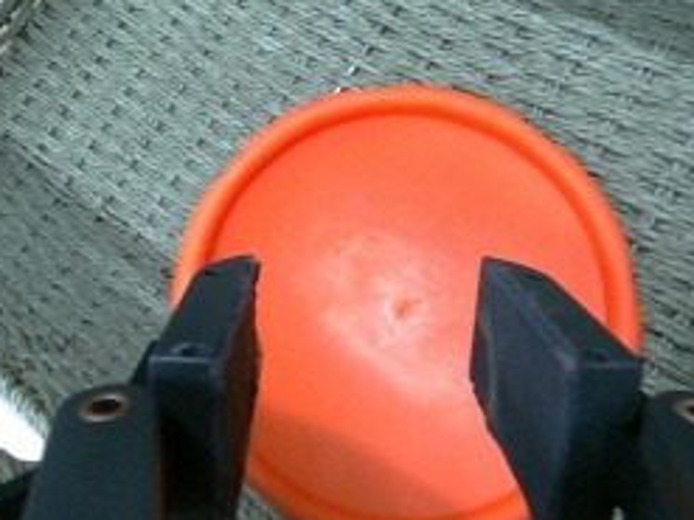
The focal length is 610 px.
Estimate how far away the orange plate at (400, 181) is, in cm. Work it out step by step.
Actual span ≈ 15.1 cm
Edge pixels: (277, 504), (516, 117)
Apparent span = √((516 − 277)² + (504 − 117)²) = 455 px
Depth = focal length × actual span / apparent span = 610 × 15.1 / 455 = 20.2 cm
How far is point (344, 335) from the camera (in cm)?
20.9
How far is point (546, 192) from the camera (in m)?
0.201
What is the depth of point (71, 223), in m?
0.291
